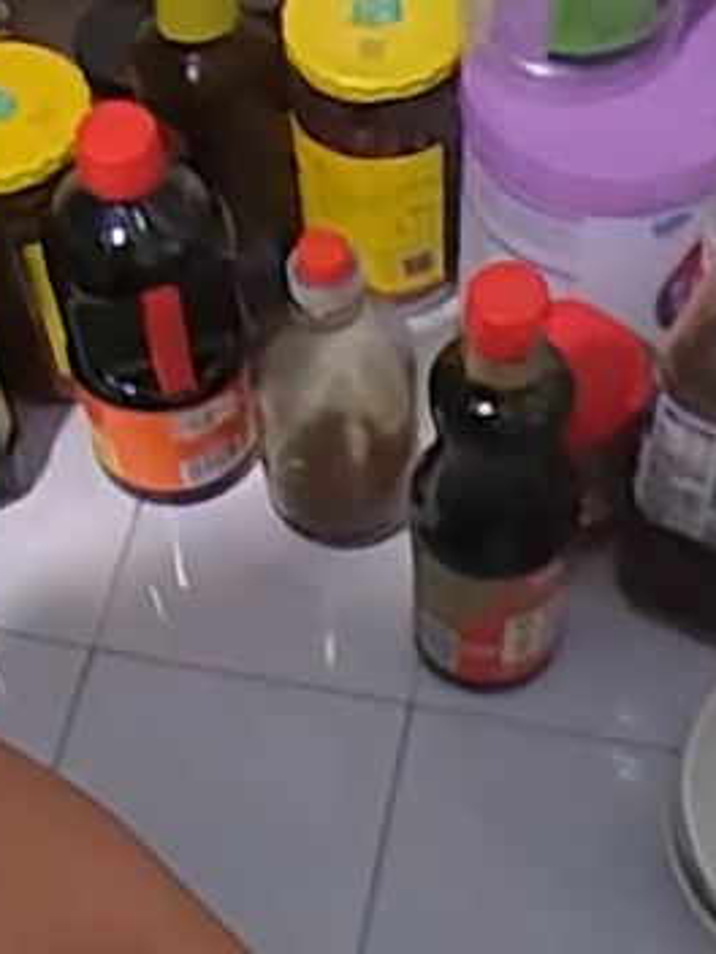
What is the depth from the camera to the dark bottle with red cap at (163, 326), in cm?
72.6
